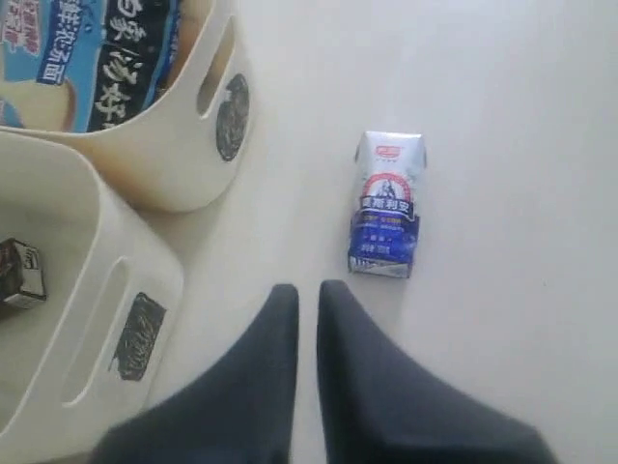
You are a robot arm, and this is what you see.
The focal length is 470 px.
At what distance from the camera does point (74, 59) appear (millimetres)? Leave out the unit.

375

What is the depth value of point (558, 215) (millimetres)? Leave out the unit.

355

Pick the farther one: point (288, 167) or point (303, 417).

point (288, 167)

